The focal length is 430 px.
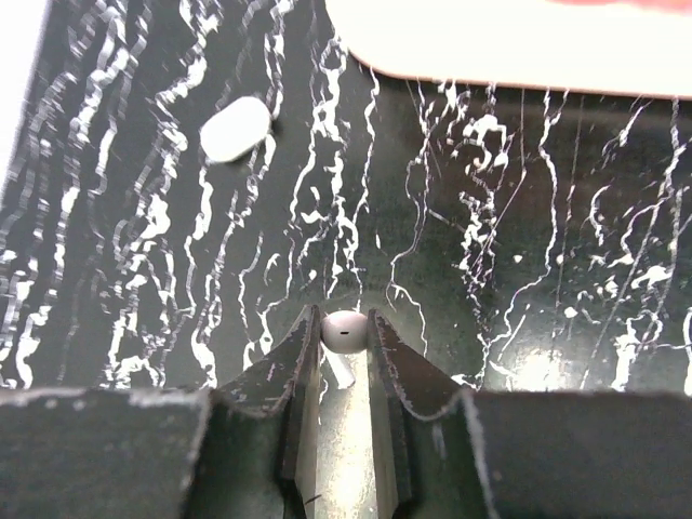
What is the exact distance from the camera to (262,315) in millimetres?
353

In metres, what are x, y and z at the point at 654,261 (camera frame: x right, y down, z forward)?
(0.194, -0.002, 0.267)

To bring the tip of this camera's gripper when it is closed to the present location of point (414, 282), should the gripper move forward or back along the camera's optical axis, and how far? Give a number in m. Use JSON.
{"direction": "forward", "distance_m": 0.167}

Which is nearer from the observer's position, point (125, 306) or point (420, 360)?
point (420, 360)

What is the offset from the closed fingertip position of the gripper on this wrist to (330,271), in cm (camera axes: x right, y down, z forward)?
(-1.4, -1.3, 19.0)

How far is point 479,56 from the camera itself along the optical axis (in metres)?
0.30

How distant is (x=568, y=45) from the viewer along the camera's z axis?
0.28 m

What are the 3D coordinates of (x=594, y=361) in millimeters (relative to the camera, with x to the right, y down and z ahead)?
(157, 63, 271)

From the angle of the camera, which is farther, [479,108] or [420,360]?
[479,108]

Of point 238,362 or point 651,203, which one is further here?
point 238,362

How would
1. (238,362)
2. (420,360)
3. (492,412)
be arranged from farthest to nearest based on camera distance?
(238,362) > (420,360) > (492,412)

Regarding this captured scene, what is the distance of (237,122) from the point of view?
36.5 cm

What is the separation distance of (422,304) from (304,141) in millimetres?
172

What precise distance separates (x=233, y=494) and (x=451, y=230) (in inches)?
11.28

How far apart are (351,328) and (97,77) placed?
18.80 inches

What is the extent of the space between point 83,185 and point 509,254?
428 mm

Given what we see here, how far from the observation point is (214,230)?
381 mm

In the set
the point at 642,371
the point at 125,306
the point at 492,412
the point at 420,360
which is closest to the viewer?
the point at 492,412

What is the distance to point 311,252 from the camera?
0.35 m

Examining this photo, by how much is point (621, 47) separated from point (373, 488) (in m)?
0.34

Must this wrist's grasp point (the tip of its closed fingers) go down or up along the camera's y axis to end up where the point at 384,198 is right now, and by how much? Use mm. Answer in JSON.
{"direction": "up", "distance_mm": 71}

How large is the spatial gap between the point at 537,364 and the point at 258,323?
21.5cm

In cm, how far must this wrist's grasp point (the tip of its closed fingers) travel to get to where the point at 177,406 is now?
11.6

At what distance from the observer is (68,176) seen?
0.45 m

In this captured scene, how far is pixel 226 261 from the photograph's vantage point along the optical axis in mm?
372

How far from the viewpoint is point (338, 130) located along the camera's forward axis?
355 millimetres

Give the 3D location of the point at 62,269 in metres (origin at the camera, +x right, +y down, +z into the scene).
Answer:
(-0.300, 0.006, 0.437)
